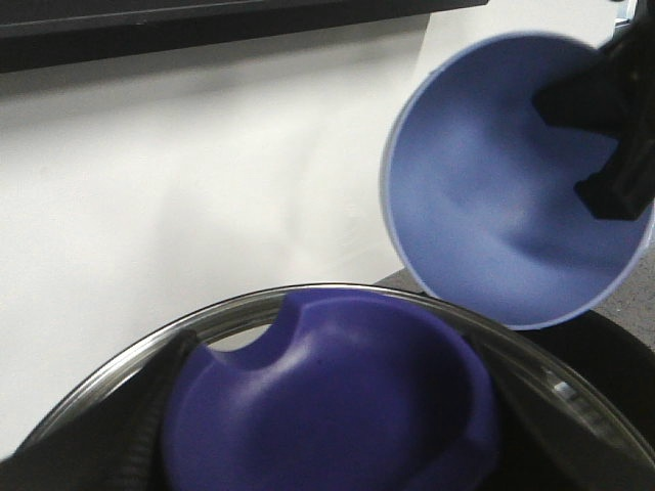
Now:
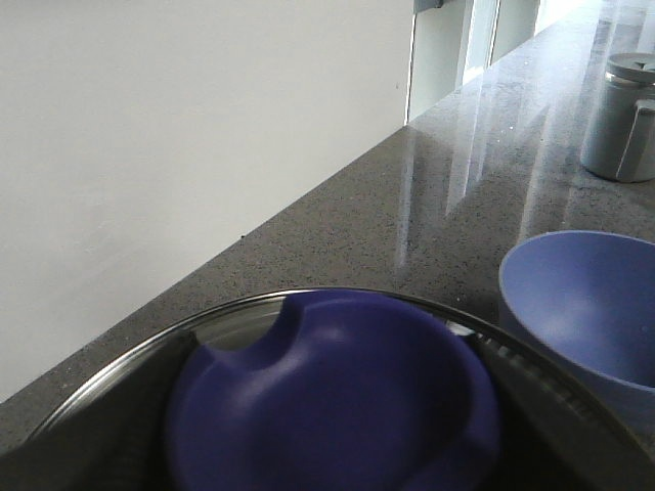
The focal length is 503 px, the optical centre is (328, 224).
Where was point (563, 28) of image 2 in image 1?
out of view
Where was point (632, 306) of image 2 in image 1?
out of view
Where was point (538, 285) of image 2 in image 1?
out of view
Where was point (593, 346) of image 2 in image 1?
out of view
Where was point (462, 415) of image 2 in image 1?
on the gripper
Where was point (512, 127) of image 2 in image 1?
out of view
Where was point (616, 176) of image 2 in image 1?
out of view
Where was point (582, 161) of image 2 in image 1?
out of view
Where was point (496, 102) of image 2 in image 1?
out of view
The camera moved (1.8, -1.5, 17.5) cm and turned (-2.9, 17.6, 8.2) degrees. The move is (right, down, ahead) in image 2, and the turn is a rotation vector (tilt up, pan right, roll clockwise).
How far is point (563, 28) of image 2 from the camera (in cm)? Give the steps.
Same point in image 1: out of view, so can't triangulate
Depth ≈ 130.4 cm
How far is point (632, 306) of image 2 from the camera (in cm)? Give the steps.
Same point in image 1: out of view, so can't triangulate
Depth ≈ 37.9 cm
